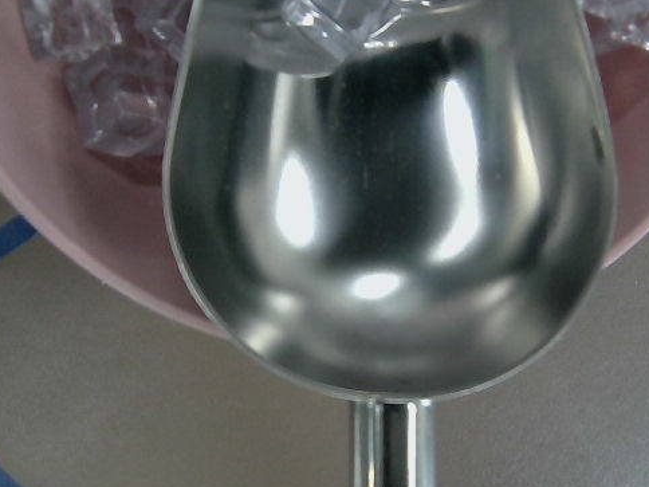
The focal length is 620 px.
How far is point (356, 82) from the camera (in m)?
0.142
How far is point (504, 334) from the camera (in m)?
0.131
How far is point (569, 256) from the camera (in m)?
0.137
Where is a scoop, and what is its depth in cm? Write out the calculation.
Location: (392, 219)
Endpoints: (180, 266), (598, 266)
Size in pixels = 598 − 180 = 418 px
True size ≈ 9.1 cm
Depth = focal length × true size / size in pixels = 620 × 9.1 / 418 = 13.5 cm
